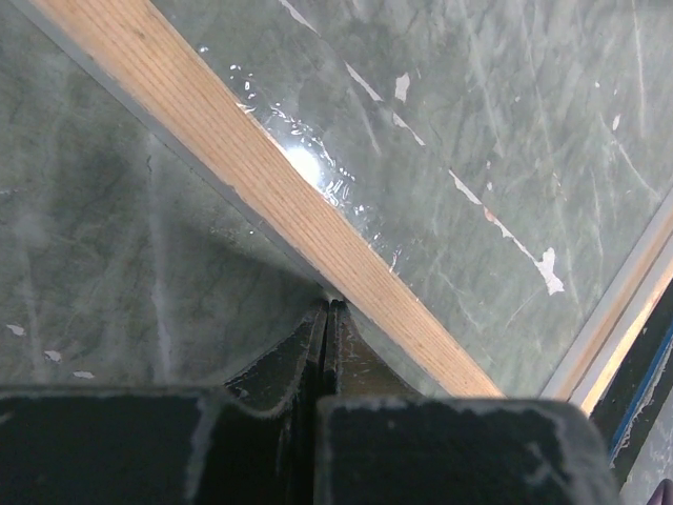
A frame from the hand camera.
Tell me the distance between the camera and the point at (351, 167).
Options: 4 cm | 8 cm | 28 cm | 15 cm
Answer: 15 cm
Could you work out the distance between the point at (582, 190) and the point at (268, 296)?
Options: 17 cm | 8 cm
Answer: 17 cm
Check whether the distance from the camera to the point at (149, 271) is below 30 cm.
Options: No | Yes
Answer: Yes
